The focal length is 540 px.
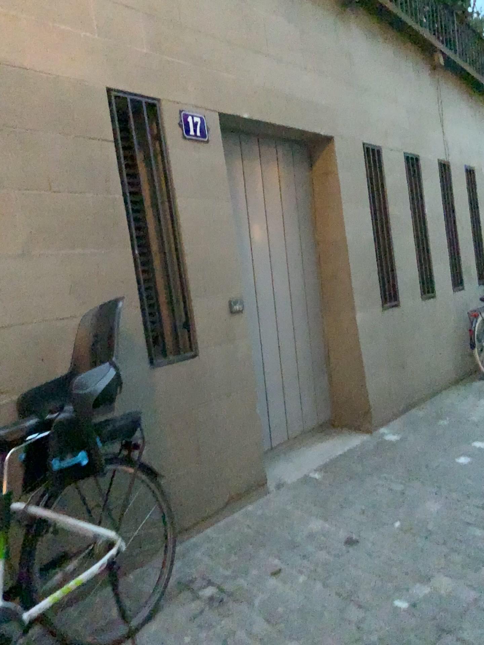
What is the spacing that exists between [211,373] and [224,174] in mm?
1242

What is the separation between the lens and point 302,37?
4.02 metres

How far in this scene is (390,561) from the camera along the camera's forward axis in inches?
96.7

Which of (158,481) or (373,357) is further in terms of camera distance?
(373,357)

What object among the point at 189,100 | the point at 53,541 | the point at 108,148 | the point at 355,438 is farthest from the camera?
the point at 355,438

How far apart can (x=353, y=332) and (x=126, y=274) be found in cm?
219

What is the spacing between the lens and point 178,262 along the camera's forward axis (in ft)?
9.75

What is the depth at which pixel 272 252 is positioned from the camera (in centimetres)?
400

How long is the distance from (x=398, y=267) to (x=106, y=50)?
3.23m

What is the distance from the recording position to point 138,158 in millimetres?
2902

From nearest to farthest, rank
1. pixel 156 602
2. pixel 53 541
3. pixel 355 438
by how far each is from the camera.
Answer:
pixel 53 541, pixel 156 602, pixel 355 438

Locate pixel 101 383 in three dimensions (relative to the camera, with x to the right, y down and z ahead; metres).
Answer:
(-0.53, 0.26, 2.03)

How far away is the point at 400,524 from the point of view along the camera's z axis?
9.17ft

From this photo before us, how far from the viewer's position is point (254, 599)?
2.25 metres

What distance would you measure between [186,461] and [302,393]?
159cm

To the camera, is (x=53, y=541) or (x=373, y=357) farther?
(x=373, y=357)

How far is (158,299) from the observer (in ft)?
9.72

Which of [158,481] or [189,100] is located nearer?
[158,481]

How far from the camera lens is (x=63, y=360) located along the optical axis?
2.37m

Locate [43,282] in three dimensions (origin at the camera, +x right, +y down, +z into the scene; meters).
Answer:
(-0.86, -0.14, 2.33)

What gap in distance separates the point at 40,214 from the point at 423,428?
11.0 feet

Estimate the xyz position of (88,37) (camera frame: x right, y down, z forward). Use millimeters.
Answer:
(-741, -1348, 2598)

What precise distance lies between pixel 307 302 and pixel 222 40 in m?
2.01
